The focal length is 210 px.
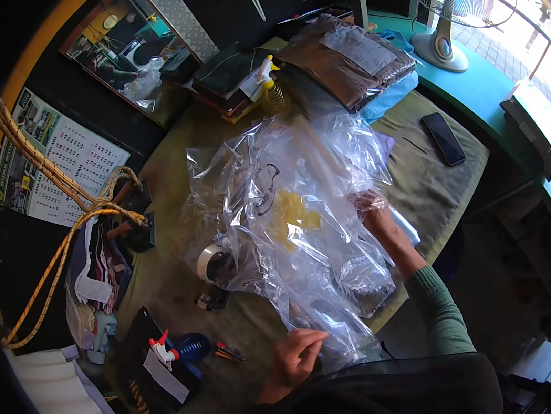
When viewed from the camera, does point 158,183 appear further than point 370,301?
Yes

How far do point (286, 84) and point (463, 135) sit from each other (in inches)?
22.24

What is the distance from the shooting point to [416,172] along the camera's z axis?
0.46 meters

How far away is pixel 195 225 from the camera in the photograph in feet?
1.96

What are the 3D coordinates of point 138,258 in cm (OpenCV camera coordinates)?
(-51.4, 17.5, 64.9)

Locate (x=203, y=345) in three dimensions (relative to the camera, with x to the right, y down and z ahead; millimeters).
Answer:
(-210, 370, 469)

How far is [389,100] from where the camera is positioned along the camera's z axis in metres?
0.47

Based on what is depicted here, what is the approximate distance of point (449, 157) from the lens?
42.4cm

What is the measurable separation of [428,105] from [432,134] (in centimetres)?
10.7

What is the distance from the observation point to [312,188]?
0.46 meters

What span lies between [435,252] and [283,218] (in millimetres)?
381

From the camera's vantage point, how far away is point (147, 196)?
27.79 inches

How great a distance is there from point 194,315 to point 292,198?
0.44 m

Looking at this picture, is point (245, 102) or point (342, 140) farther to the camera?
point (245, 102)

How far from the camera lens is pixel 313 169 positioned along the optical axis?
1.633 ft

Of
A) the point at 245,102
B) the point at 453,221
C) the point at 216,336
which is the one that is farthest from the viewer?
the point at 245,102

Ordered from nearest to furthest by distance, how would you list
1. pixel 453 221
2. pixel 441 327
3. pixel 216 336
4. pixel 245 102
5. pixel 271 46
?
pixel 441 327, pixel 453 221, pixel 216 336, pixel 245 102, pixel 271 46

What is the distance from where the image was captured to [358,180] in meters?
0.41

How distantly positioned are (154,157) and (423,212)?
947 millimetres

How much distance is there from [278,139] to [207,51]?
55.5 cm

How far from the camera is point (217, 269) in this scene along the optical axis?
17.63 inches

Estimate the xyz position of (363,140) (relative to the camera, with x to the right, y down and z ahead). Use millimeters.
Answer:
(220, -173, 492)

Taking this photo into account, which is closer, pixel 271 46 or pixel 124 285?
pixel 124 285
